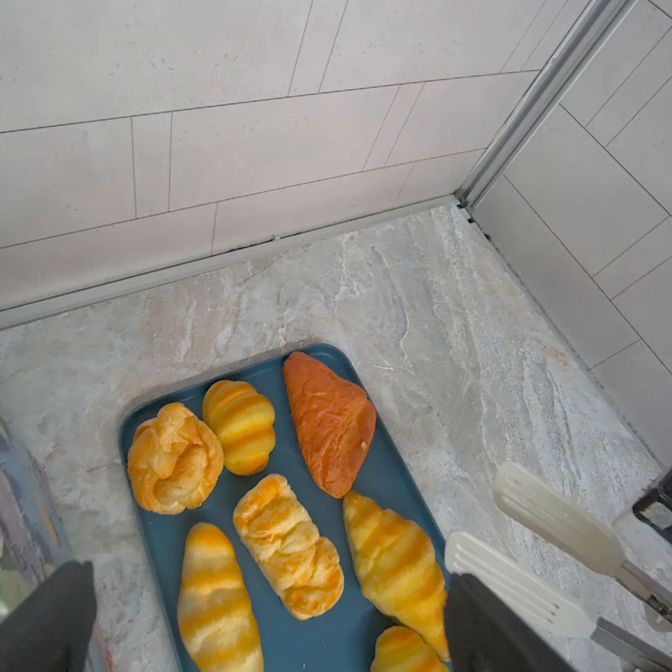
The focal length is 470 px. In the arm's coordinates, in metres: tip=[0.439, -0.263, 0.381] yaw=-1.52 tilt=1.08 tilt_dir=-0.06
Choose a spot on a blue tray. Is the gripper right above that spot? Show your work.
Blue tray: pixel (319, 653)
Where the gripper would land: (172, 644)
Gap right in the picture: about 0.127 m
Gap up in the picture: about -0.006 m
Picture right, in the arm's axes = (cos(yaw), sin(yaw)) = (cos(-1.52), sin(-1.52)) = (0.051, -0.999)
Picture up, in the arm's axes = (-sin(yaw), cos(yaw)) = (0.999, 0.051)
Move = gap right * picture right + gap up * picture up = 0.127 * (0.051, -0.999) + (-0.006) * (0.999, 0.051) = (0.000, -0.127) m
New position = tip + move = (0.439, -0.263) + (0.000, -0.127) = (0.439, -0.390) m
Length of the move = sqrt(0.000^2 + (-0.127)^2) = 0.127 m
Lined up (within 0.02 m)? 0.127 >= 0.02, so no
